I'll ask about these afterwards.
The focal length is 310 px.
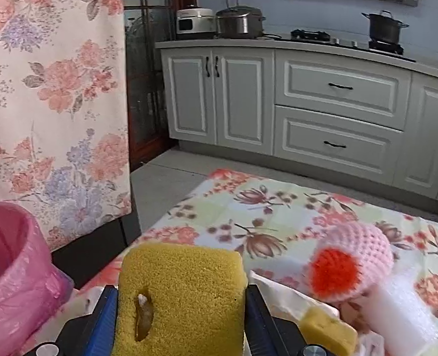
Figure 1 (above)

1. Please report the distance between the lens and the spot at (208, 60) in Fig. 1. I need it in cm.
about 179 centimetres
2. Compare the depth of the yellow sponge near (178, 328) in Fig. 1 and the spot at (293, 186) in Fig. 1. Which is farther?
the spot at (293, 186) in Fig. 1
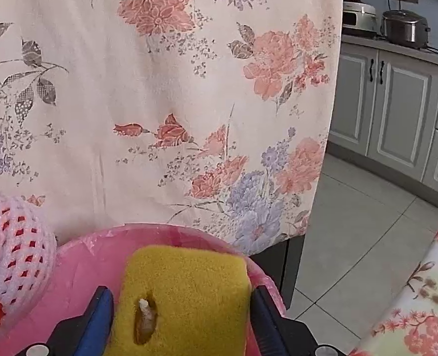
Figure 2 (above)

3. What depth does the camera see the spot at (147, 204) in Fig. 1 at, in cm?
about 165 centimetres
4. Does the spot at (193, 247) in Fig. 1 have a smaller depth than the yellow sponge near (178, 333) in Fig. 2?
no
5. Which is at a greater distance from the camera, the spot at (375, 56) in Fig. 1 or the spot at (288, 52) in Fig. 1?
the spot at (288, 52) in Fig. 1
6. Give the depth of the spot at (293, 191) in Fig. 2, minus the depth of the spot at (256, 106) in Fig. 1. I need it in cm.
-117 centimetres
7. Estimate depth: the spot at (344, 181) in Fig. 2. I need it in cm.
about 167 centimetres
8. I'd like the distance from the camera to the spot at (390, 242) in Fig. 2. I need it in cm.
about 123 centimetres
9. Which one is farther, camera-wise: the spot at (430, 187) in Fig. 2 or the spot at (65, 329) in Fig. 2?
the spot at (430, 187) in Fig. 2
